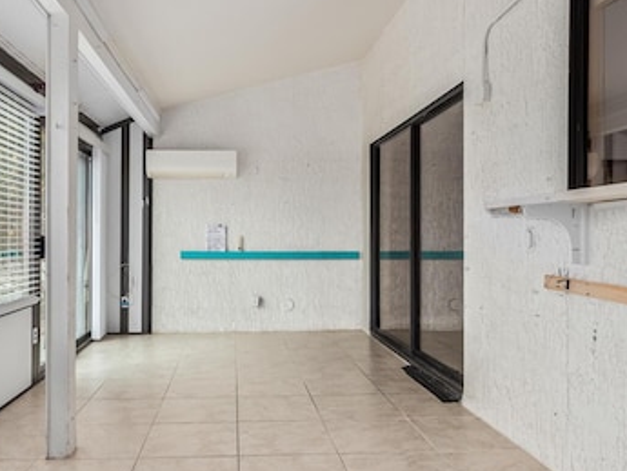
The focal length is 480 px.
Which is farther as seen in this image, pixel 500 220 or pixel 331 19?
pixel 331 19

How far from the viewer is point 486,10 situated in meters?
3.16

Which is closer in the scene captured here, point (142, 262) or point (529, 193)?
point (529, 193)

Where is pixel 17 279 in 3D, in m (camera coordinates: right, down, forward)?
(-2.20, 0.32, 3.27)

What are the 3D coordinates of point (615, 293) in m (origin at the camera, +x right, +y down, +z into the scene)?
(1.15, 0.23, 2.12)

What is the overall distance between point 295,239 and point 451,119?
261 centimetres

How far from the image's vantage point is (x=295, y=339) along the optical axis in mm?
5509

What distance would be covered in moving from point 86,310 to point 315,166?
322 centimetres

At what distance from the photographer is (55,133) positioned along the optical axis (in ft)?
7.82

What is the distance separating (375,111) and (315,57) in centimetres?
91

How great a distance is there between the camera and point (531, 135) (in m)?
2.73

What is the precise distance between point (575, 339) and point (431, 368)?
6.03 feet

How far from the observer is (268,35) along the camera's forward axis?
447 cm

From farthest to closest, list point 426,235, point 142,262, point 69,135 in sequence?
point 142,262 → point 426,235 → point 69,135

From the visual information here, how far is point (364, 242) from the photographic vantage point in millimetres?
6017

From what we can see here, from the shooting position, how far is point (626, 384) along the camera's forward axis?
83.6 inches

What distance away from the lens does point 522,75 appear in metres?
2.82

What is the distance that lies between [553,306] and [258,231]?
12.6ft

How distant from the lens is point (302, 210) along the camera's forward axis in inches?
236

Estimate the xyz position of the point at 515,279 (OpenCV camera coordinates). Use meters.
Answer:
(1.07, 0.24, 2.87)

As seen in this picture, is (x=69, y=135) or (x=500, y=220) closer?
(x=69, y=135)

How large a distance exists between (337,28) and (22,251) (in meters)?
3.48

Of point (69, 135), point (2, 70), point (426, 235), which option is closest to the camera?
point (69, 135)
